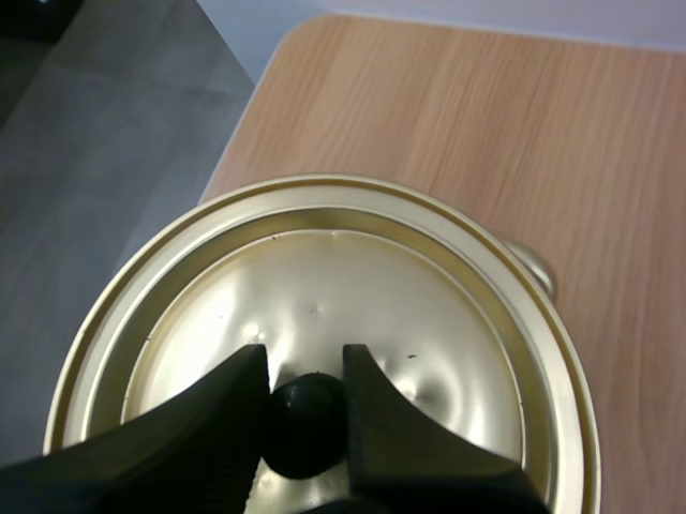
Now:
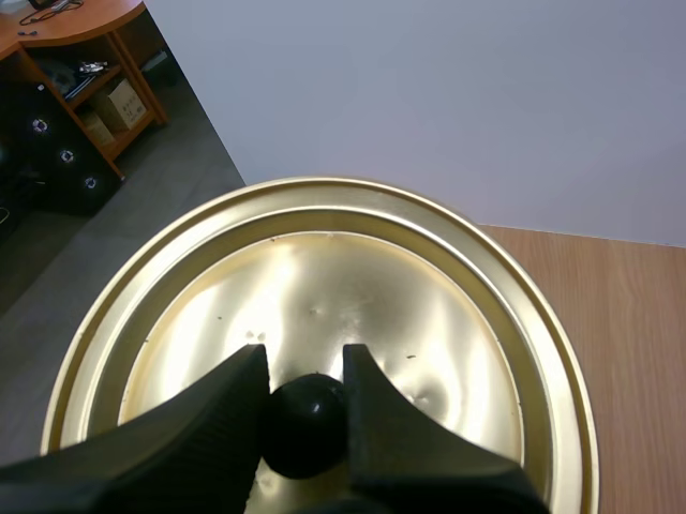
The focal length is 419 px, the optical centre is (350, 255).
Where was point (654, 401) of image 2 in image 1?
out of view
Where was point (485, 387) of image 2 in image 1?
moved
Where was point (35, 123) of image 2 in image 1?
out of view
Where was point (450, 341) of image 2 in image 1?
moved
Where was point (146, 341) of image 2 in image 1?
moved
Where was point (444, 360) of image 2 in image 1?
moved
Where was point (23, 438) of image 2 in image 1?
[24, 299]
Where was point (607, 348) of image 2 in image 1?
out of view
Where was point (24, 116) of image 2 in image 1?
out of view
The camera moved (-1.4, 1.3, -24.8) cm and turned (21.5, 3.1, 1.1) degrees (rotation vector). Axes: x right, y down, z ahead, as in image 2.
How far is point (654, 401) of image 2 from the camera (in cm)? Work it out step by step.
Match in image 1: out of view, so can't triangulate
Depth: about 39.8 cm
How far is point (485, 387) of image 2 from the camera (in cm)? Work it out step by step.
Match in image 1: it moved, so can't triangulate
Depth: about 13.4 cm
